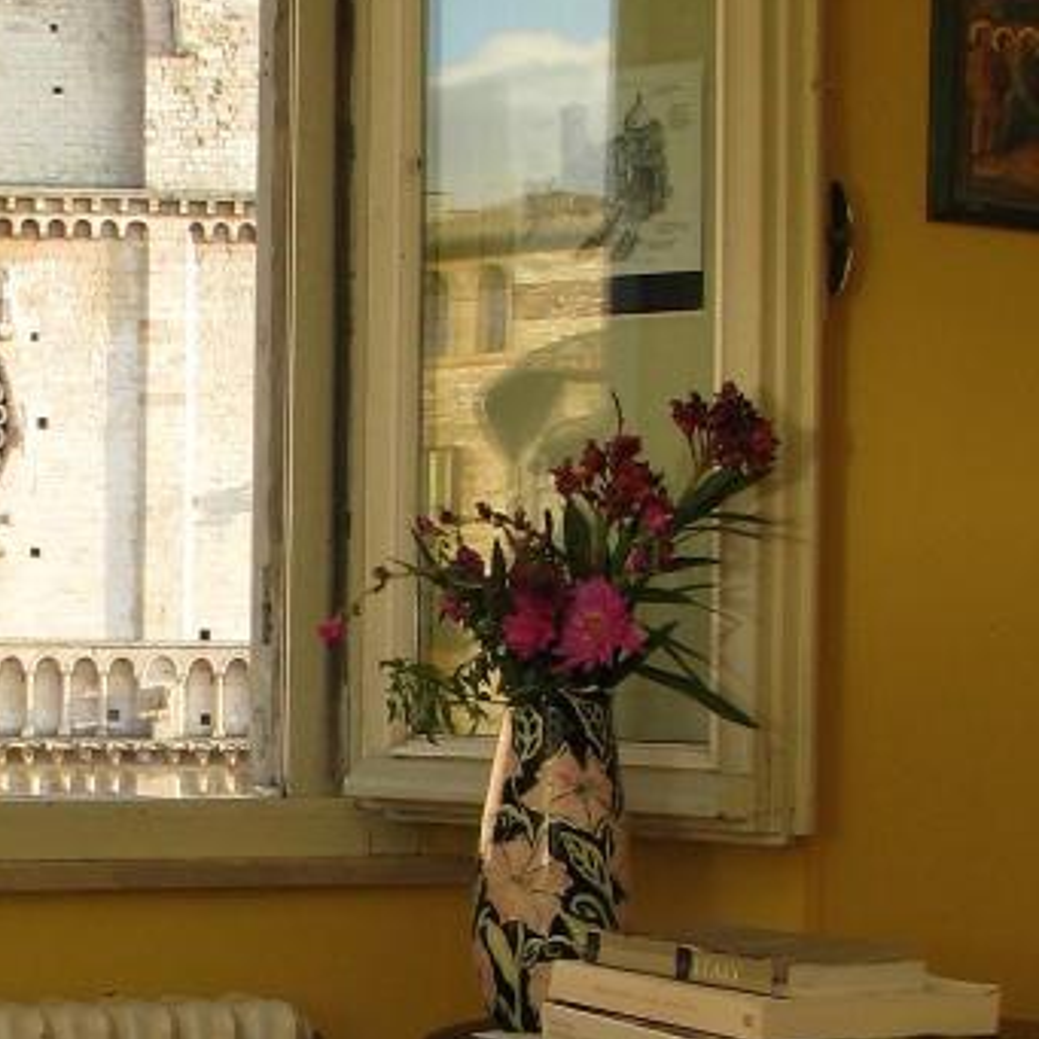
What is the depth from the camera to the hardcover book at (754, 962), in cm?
280.5
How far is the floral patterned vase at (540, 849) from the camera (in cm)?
309.4
